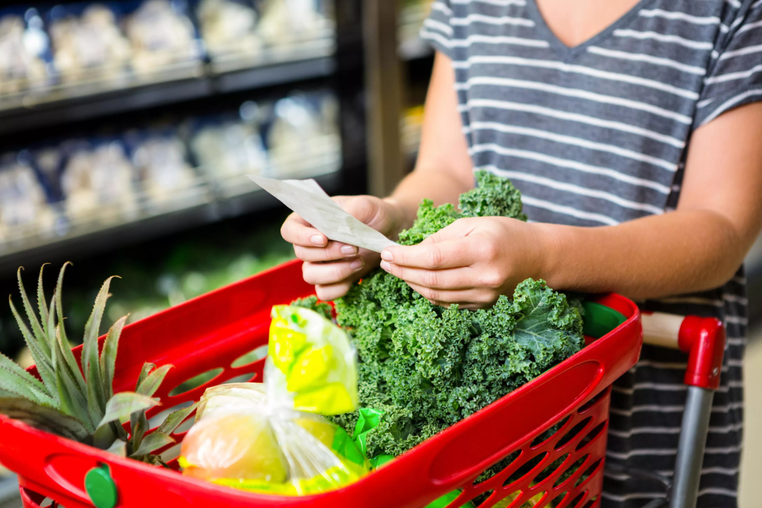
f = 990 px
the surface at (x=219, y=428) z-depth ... 0.912 meters.
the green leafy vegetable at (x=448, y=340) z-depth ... 0.996 meters.
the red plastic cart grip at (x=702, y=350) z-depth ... 1.048 meters.
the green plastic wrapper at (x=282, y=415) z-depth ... 0.930 meters.
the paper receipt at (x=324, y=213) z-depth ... 1.014 meters.
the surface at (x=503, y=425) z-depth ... 0.891 meters.
